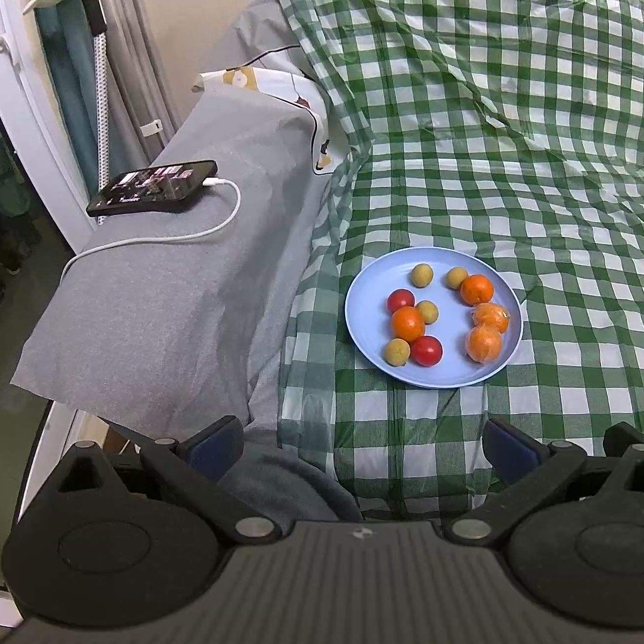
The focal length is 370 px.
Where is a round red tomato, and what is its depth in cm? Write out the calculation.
Pixel: (426, 349)
Opposite edges: (410, 350), (442, 350)
Apparent size = 442 - 410 = 32 px
True size ≈ 3.2 cm
Distance = focal length · true size / apparent size = 370 · 3.2 / 32 = 37.0 cm
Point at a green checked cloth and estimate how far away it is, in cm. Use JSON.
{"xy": [588, 148], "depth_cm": 59.4}
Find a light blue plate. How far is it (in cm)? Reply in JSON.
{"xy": [368, 316], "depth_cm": 40.5}
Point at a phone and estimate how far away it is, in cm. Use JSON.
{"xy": [170, 188], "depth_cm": 31.1}
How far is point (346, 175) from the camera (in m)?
0.570
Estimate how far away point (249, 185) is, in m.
0.378
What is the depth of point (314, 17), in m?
0.467
